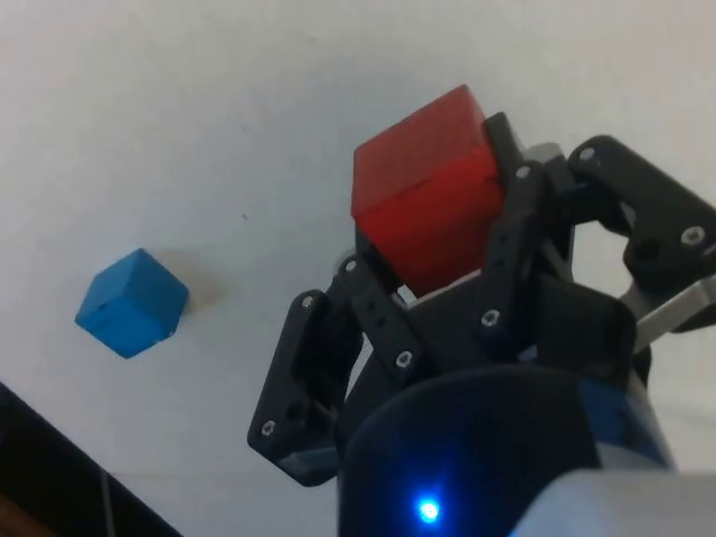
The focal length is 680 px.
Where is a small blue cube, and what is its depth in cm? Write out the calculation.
Position in the image: (135, 301)
Edges: (102, 341), (165, 268)
Size in the image = √((165 - 102)² + (341 - 268)²) = 96 px
True size ≈ 6.8 cm
Depth = focal length · true size / size in the image = 680 · 6.8 / 96 = 48.2 cm
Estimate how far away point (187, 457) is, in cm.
66.9
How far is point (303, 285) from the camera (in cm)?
51.6
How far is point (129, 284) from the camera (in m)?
0.470
